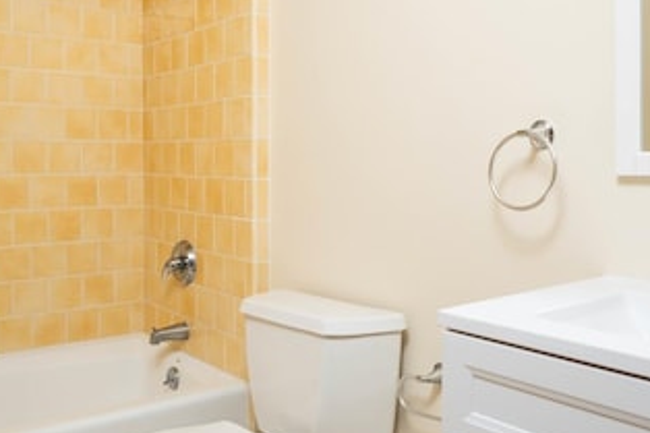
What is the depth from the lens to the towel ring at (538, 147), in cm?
150.1
